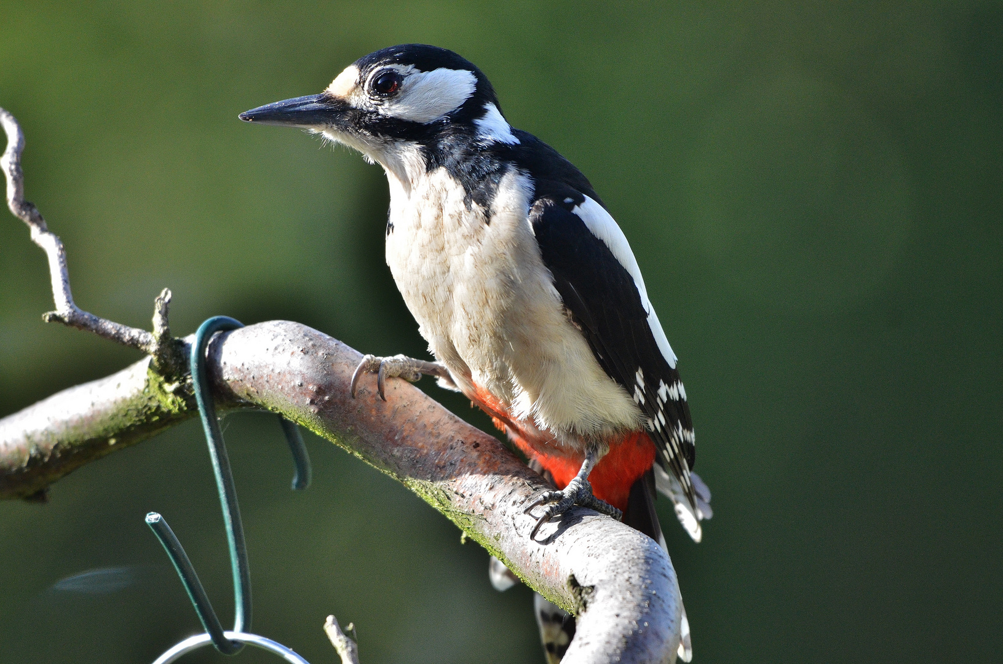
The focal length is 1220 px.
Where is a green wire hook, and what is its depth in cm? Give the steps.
Position in the image: (225, 500)
Edges: (219, 650), (225, 316)
Size in pixels = √((225 - 219)² + (650 - 316)²) = 334 px
Actual size ≈ 7.3 cm
Distance from the camera = focal length × actual size / size in pixels = 1220 × 7.3 / 334 = 26.7 cm
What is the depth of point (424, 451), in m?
0.274
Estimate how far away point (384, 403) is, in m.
0.282
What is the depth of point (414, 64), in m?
0.306
